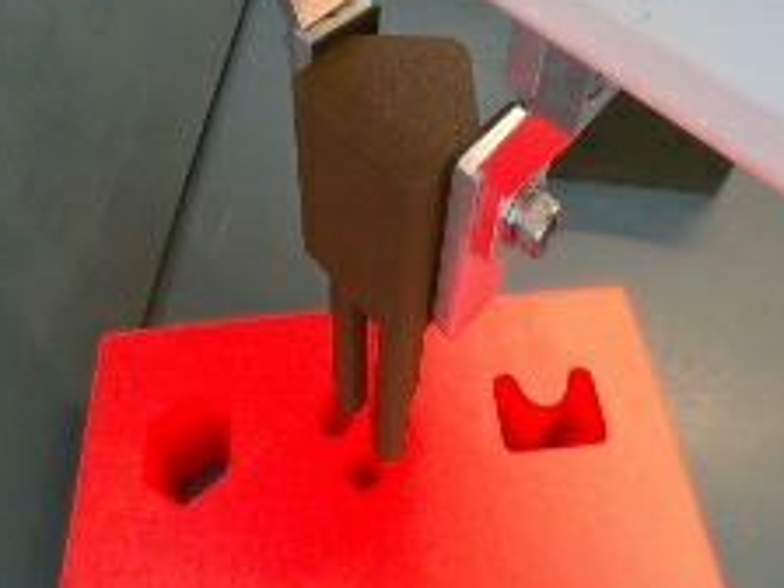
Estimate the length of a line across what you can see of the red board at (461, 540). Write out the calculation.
Real span: about 22.9 cm
Opposite edges: (71, 540), (708, 540)
Span in pixels = 708 - 71 = 637 px
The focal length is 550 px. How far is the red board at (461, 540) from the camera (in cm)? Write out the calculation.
Depth = focal length * real span / span in pixels = 550 * 22.9 / 637 = 19.8 cm
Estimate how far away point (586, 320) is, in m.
0.236
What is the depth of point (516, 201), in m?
0.104
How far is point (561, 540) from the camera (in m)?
0.195
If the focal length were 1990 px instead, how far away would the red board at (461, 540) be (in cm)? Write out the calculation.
Depth = focal length * real span / span in pixels = 1990 * 22.9 / 637 = 71.5 cm
